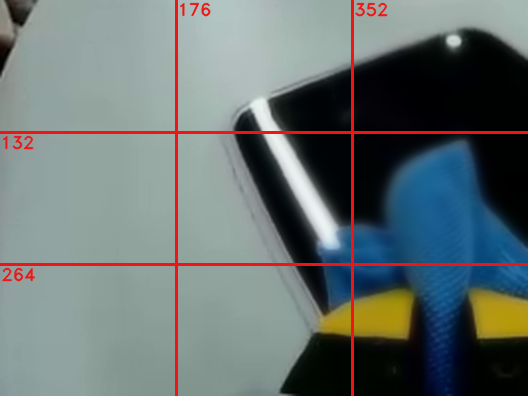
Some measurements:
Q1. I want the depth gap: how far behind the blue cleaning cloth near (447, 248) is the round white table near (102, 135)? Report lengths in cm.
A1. 13 centimetres.

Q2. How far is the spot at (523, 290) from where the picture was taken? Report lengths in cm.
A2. 10 centimetres.

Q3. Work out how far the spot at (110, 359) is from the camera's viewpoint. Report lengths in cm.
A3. 15 centimetres.

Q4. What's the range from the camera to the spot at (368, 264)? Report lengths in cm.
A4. 13 centimetres.

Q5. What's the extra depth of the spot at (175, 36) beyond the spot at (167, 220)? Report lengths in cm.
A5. 11 centimetres.

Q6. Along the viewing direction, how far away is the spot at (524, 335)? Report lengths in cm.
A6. 7 centimetres.

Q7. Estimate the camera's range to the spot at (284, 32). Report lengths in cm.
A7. 26 centimetres.

